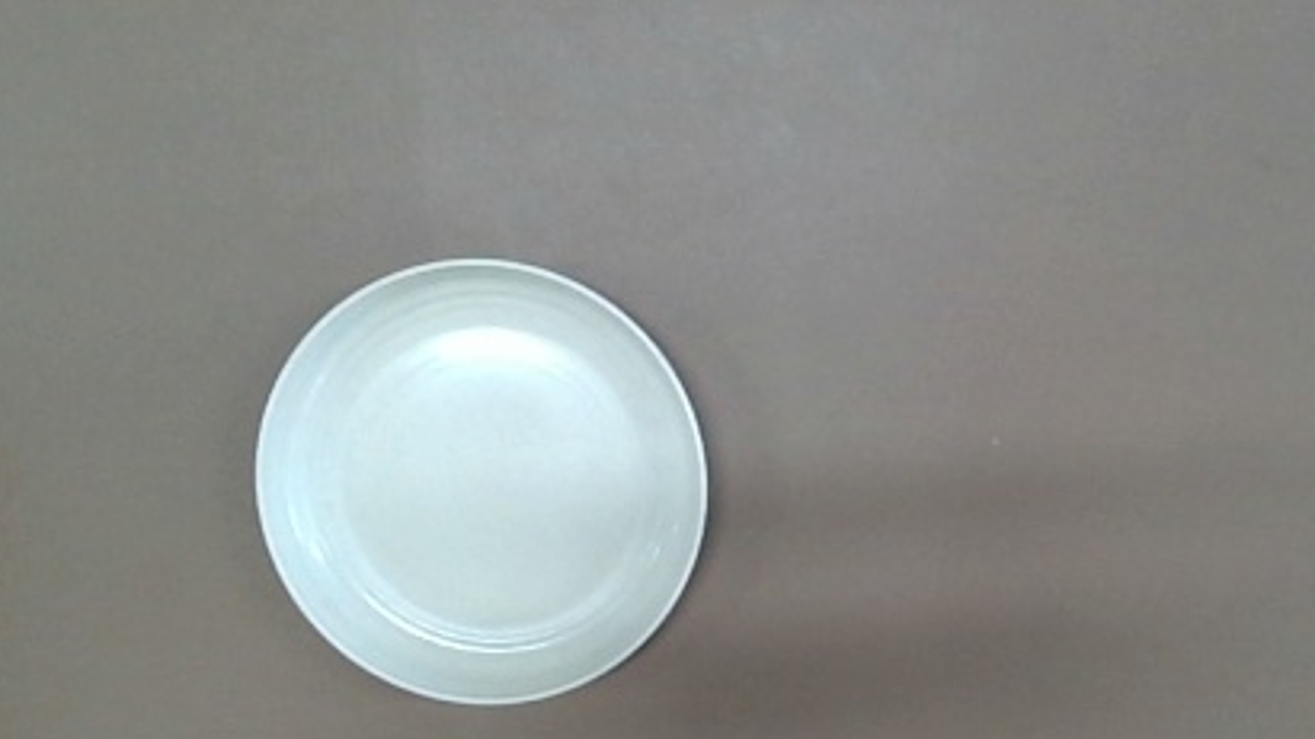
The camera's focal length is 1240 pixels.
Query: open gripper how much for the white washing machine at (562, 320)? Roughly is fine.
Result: Not in view
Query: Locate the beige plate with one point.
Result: (484, 484)
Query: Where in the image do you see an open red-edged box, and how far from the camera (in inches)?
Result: No open red-edged box visible
